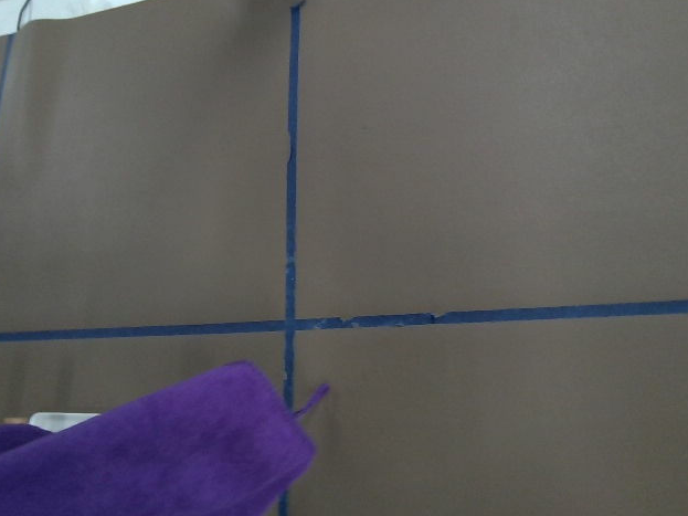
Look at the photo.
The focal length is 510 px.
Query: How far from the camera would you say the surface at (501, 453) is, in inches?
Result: Approximately 15.4 in
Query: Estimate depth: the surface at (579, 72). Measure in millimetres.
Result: Approximately 451 mm
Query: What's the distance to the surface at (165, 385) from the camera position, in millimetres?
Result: Approximately 482 mm
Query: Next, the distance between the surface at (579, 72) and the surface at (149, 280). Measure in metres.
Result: Approximately 0.450 m
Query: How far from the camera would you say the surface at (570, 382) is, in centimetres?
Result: Approximately 39.1 cm
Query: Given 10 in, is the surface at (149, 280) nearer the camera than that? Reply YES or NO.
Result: NO
